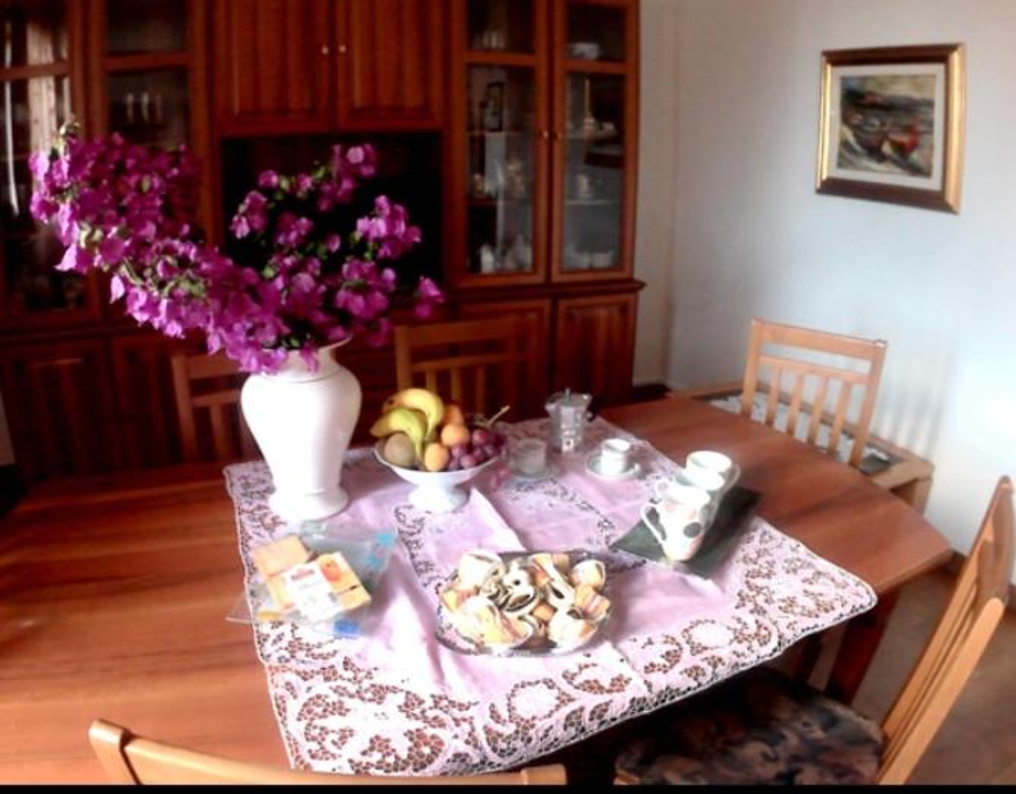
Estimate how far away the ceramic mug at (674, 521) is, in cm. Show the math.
Endpoints: (704, 490), (669, 561)
Real size: about 13.2 cm
Apparent size = sqrt((704 - 669)^2 + (561 - 490)^2) = 79 px
Focal length: about 840 px
Depth = focal length * real size / apparent size = 840 * 13.2 / 79 = 140.4 cm
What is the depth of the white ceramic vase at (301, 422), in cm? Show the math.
Endpoints: (295, 352), (294, 522)
Real size: about 30.0 cm
Apparent size = sqrt((295 - 294)^2 + (522 - 352)^2) = 170 px
Depth = focal length * real size / apparent size = 840 * 30.0 / 170 = 148.2 cm
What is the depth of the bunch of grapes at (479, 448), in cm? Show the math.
Endpoints: (449, 448), (502, 447)
Real size: about 9.7 cm
Apparent size = sqrt((502 - 449)^2 + (448 - 447)^2) = 53 px
Depth = focal length * real size / apparent size = 840 * 9.7 / 53 = 153.7 cm
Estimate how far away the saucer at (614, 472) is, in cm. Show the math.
Endpoints: (587, 465), (641, 472)
Real size: about 11.3 cm
Apparent size = sqrt((641 - 587)^2 + (472 - 465)^2) = 54 px
Depth = focal length * real size / apparent size = 840 * 11.3 / 54 = 175.8 cm
